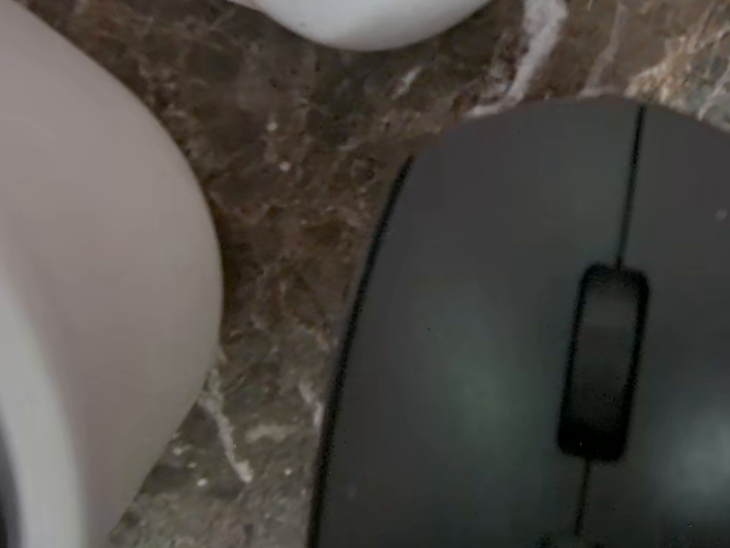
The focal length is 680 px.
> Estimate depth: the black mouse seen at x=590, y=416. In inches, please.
2.5 inches
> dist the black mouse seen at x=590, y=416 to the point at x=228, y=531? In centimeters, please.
10.9 centimeters
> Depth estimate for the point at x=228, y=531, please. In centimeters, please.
15.5 centimeters
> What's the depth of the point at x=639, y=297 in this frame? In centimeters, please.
6.0 centimeters
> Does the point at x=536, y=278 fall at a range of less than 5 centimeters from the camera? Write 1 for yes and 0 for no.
0
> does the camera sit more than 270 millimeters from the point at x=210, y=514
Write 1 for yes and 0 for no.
0
